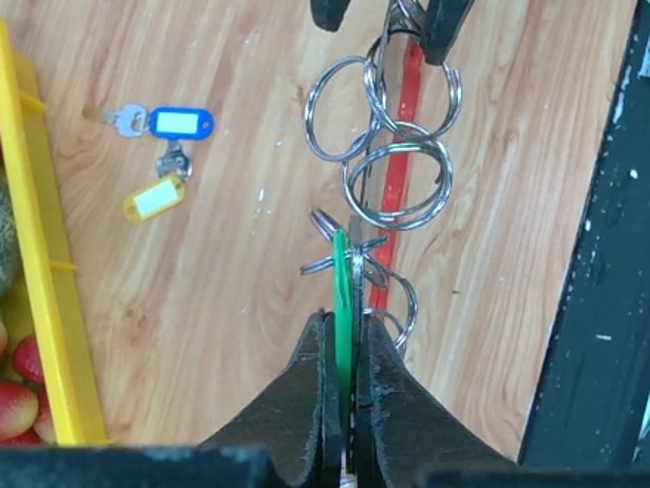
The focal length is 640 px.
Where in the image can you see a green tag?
(341, 271)

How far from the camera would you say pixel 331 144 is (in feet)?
1.460

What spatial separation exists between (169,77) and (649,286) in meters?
0.362

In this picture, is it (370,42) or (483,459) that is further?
(370,42)

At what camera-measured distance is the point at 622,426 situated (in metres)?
0.376

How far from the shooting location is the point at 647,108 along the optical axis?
403 millimetres

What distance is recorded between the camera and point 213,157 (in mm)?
463

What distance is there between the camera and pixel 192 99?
1.551ft

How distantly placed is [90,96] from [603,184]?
373mm

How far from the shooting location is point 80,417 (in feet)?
1.346

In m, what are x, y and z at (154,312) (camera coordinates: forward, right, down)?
(0.454, -0.119, 0.048)

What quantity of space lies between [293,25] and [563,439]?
0.335m

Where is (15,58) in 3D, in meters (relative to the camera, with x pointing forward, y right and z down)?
(0.468, -0.221, -0.133)

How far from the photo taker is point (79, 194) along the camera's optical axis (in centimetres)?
48.0

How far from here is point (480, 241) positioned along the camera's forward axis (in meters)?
0.415

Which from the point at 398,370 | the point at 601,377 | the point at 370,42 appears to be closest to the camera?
the point at 398,370

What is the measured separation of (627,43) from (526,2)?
73 millimetres

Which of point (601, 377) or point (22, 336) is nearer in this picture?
point (601, 377)
